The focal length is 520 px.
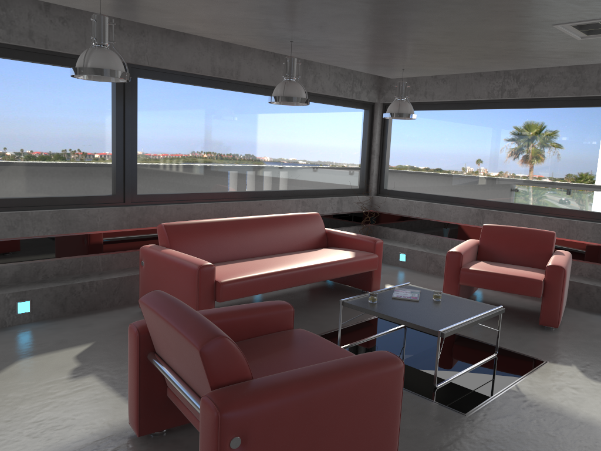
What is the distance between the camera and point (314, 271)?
17.2ft

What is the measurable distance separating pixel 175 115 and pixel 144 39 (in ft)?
2.93

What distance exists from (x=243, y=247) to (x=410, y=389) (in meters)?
2.51

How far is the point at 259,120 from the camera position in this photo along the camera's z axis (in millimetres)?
6840

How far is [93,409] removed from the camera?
3242 mm

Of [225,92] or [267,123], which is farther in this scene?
[267,123]

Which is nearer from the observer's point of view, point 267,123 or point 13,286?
point 13,286

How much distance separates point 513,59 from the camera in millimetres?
5133

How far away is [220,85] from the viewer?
6284mm

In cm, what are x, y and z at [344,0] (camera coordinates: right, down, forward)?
(29, -147, 340)

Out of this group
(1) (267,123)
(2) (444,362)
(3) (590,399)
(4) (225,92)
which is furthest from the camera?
(1) (267,123)

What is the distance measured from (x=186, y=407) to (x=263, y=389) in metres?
0.76

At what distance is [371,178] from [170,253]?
459 cm

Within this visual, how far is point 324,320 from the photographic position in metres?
5.16

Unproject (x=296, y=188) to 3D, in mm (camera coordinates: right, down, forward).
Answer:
(-63, -536, 7489)

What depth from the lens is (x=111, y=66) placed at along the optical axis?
3493mm

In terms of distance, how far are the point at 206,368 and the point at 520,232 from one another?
4874 mm

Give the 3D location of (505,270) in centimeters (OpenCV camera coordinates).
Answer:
(214, 47, 543)

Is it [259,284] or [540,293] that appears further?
[540,293]

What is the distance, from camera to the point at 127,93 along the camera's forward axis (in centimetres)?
546

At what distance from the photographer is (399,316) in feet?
13.3

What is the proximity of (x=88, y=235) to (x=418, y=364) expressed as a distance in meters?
3.45

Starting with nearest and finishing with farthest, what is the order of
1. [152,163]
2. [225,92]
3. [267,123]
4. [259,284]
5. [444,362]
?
[444,362] → [259,284] → [152,163] → [225,92] → [267,123]
